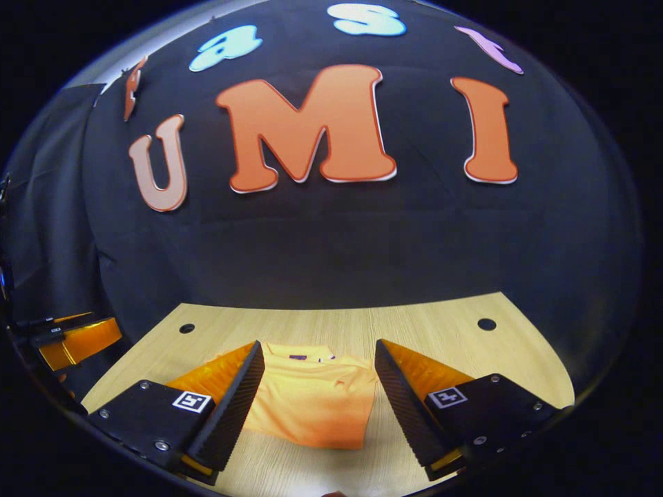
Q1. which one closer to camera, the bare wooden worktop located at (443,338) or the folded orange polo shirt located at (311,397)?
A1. folded orange polo shirt

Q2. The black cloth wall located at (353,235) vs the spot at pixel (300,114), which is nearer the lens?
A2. spot at pixel (300,114)

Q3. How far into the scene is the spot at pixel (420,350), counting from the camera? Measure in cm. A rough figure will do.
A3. 40

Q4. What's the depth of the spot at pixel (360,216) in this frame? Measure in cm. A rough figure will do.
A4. 46

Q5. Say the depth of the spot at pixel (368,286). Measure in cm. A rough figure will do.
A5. 55

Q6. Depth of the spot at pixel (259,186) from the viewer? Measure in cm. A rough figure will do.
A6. 44

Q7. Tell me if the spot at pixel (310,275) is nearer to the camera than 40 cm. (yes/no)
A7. no

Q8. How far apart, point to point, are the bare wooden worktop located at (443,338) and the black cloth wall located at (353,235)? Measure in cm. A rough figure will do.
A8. 34

